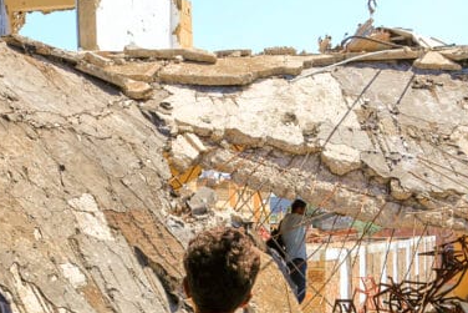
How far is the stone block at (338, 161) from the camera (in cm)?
668.8
